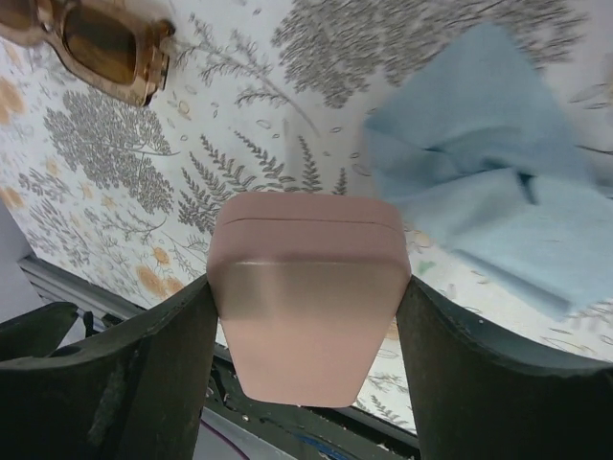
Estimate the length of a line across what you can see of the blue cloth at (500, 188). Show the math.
Physical size ≈ 12.9 cm
Edge pixels: (415, 75), (587, 305)
Size in pixels = sqrt((587 - 415)^2 + (305 - 75)^2) = 287 px
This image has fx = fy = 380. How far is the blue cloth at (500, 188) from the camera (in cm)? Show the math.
Distance = focal length * physical size / size in pixels = 380 * 12.9 / 287 = 17.1 cm
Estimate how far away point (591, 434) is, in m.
0.047
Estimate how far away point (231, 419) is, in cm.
47.2
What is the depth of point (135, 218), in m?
0.328
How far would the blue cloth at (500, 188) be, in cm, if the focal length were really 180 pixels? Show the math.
Distance = focal length * physical size / size in pixels = 180 * 12.9 / 287 = 8.1 cm
